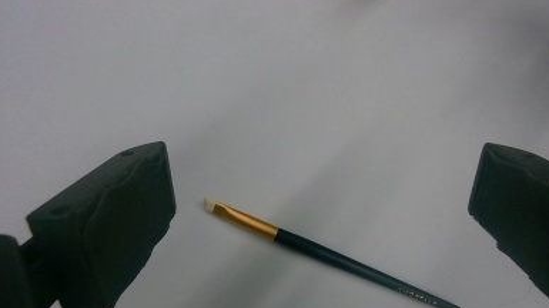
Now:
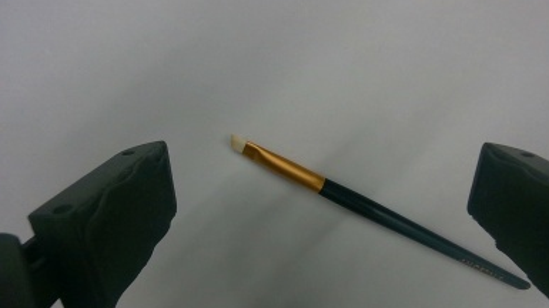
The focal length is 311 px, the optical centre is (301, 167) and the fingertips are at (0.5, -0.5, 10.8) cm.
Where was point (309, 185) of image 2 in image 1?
[266, 233]
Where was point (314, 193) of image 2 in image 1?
[271, 240]
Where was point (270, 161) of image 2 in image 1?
[234, 217]
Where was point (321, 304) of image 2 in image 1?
out of view
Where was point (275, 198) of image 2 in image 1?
[240, 249]
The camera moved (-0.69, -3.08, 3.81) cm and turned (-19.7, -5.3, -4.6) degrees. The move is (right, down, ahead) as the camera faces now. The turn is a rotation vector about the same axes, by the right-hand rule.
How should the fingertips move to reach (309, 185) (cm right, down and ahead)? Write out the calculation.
Same point in image 1: (266, 233)
Lens distortion: small
Corrected for the turn = (266, 233) rotated by (19.7, 5.3, 4.6) degrees = (295, 123)
Shift in y = 123 − 185 = -62 px
Pixels from centre = 123 − 167 = -44 px
Depth = (focal length × move down − pixels from centre × move ahead) ÷ shift = (311 × (-3.08) − (-44) × 3.81) ÷ (-62) = (-957.88 − (-167.64)) ÷ (-62) = -790.24 ÷ (-62) = 12.7 cm
Right of the camera = (x − centre x) × depth ÷ focal length = (309 − 301) × 12.7 ÷ 311 = 0.3 cm
Down from the camera = (y − centre y) × depth ÷ focal length = (185 − 167) × 12.7 ÷ 311 = 0.7 cm
Offset = (right, down, depth) − fingertips = (0.3, 0.7, 12.7) − (0.5, -0.5, 10.8) = (-0.2, 1.2, 1.9) cm
Between the fingers? maybe
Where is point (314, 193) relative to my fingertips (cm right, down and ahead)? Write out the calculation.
Same point in image 1: (271, 240)
Lens distortion: small
Corrected for the turn = (271, 240) rotated by (19.7, 5.3, 4.6) degrees = (299, 130)
Shift in y = 130 − 193 = -63 px
Pixels from centre = 130 − 167 = -37 px
Depth = (focal length × move down − pixels from centre × move ahead) ÷ shift = (311 × (-3.08) − (-37) × 3.81) ÷ (-63) = (-957.88 − (-140.97)) ÷ (-63) = -816.91 ÷ (-63) = 13.0 cm
Right of the camera = (x − centre x) × depth ÷ focal length = (314 − 301) × 13.0 ÷ 311 = 0.5 cm
Down from the camera = (y − centre y) × depth ÷ focal length = (193 − 167) × 13.0 ÷ 311 = 1.1 cm
Offset = (right, down, depth) − fingertips = (0.5, 1.1, 13.0) − (0.5, -0.5, 10.8) = (0.0, 1.6, 2.2) cm
Between the fingers? no
